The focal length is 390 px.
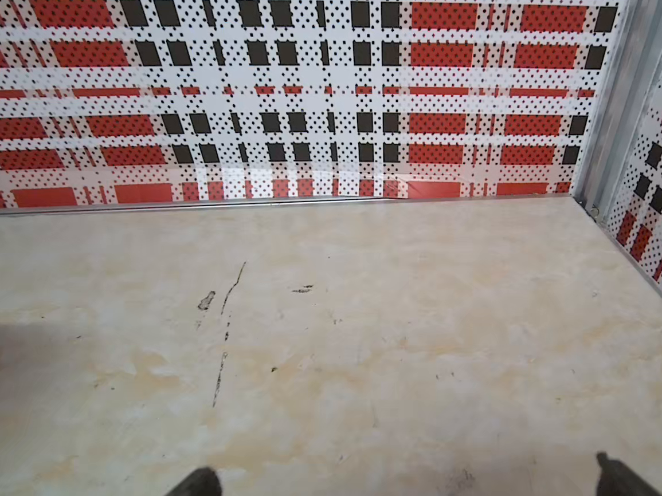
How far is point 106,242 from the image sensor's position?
1.401ft

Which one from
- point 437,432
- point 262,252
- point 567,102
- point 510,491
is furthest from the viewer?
point 567,102

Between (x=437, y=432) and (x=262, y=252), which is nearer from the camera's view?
(x=437, y=432)

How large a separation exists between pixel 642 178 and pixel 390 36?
0.319 meters

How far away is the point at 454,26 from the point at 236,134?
0.268 m

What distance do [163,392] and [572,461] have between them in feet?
0.831

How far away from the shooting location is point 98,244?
42.6cm

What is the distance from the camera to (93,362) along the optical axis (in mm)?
295

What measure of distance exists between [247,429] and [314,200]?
283 millimetres

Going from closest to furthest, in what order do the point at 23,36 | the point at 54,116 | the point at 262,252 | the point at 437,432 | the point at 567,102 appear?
the point at 437,432, the point at 262,252, the point at 567,102, the point at 23,36, the point at 54,116

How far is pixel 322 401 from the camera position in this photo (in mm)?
245

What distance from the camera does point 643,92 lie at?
0.377 m

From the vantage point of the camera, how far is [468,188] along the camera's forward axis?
0.482 metres

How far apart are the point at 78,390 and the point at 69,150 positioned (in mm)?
333

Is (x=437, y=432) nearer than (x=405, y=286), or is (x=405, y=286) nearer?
(x=437, y=432)

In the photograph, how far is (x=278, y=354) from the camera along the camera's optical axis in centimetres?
28.2

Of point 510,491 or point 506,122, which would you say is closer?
point 510,491

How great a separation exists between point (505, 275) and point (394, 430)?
0.579ft

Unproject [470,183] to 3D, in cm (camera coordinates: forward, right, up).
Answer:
(47.9, 18.2, 7.7)

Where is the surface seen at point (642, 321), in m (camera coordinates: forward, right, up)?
(0.263, 0.247, -0.054)

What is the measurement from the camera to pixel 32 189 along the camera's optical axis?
0.541m

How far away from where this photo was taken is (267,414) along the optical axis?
0.242m

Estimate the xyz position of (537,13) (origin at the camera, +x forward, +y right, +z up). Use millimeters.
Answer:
(383, 215, 228)
